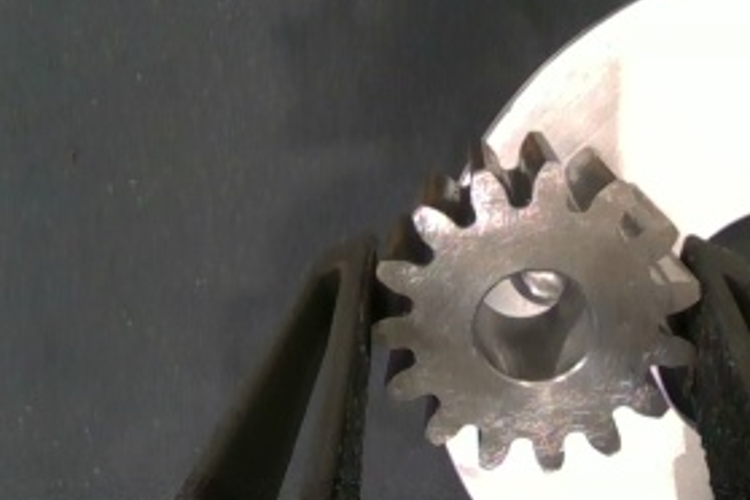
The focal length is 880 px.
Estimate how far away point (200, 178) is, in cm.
16.0
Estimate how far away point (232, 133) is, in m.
0.158
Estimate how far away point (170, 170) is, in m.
0.159
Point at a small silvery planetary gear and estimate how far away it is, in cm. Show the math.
Position in the image: (501, 337)
Edge pixels: (425, 397), (655, 207)
Size in the image = sqrt((655 - 425)^2 + (397 - 207)^2) = 298 px
Actual size: about 3.8 cm
Depth = focal length * actual size / size in the image = 880 * 3.8 / 298 = 11.2 cm
